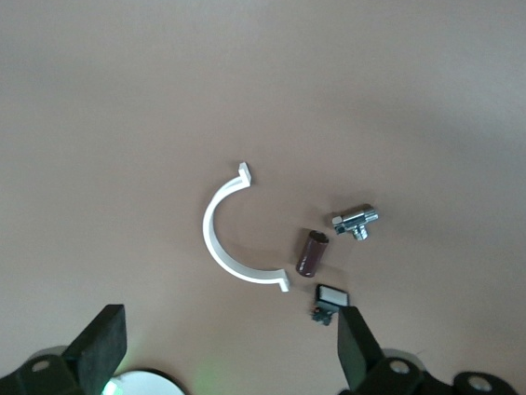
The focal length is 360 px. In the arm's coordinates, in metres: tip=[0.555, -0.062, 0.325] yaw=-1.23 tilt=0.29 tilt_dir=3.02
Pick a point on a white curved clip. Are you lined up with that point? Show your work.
White curved clip: at (256, 276)
Going straight down, the gripper lands at: (279, 150)
Error right in the picture ≈ -0.032 m
Error up in the picture ≈ -0.186 m
Picture right, in the arm's axes = (cos(yaw), sin(yaw)) = (cos(-1.23), sin(-1.23)) = (0.334, -0.942)
Picture up, in the arm's axes = (-sin(yaw), cos(yaw)) = (0.942, 0.334)
Move = error right * picture right + error up * picture up = -0.032 * (0.334, -0.942) + (-0.186) * (0.942, 0.334) = (-0.186, -0.032) m
New position = tip + move = (0.555, -0.062) + (-0.186, -0.032) = (0.369, -0.094) m
Distance to move = sqrt((-0.186)^2 + (-0.032)^2) = 0.189 m
Lined up (within 0.02 m)? 0.189 >= 0.02, so no
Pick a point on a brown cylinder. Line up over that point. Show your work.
Brown cylinder: at (316, 243)
Going straight down, the gripper lands at: (279, 150)
Error right in the picture ≈ 0.053 m
Error up in the picture ≈ -0.123 m
Picture right, in the arm's axes = (cos(yaw), sin(yaw)) = (cos(-1.23), sin(-1.23)) = (0.334, -0.942)
Picture up, in the arm's axes = (-sin(yaw), cos(yaw)) = (0.942, 0.334)
Move = error right * picture right + error up * picture up = 0.053 * (0.334, -0.942) + (-0.123) * (0.942, 0.334) = (-0.098, -0.091) m
New position = tip + move = (0.555, -0.062) + (-0.098, -0.091) = (0.457, -0.153) m
Distance to move = sqrt((-0.098)^2 + (-0.091)^2) = 0.134 m
Lined up before moving (within 0.02 m)? 0.134 >= 0.02, so no
